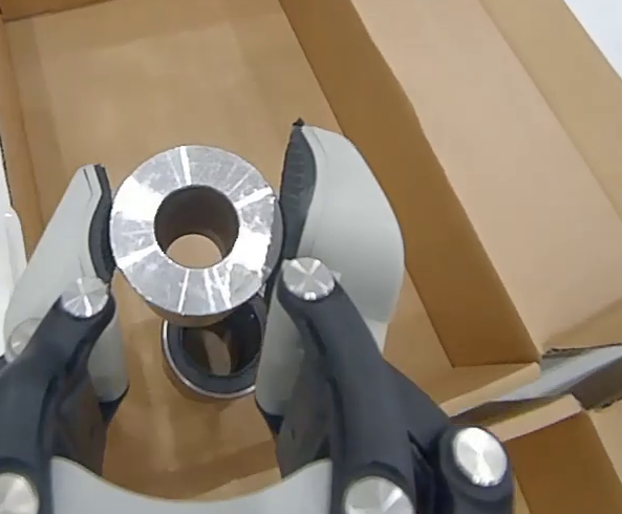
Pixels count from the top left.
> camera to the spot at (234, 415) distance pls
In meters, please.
0.273
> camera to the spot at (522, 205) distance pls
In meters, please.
0.302
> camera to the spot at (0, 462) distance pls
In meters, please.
0.062
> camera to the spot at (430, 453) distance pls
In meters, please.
0.082
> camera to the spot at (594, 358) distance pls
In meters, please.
0.261
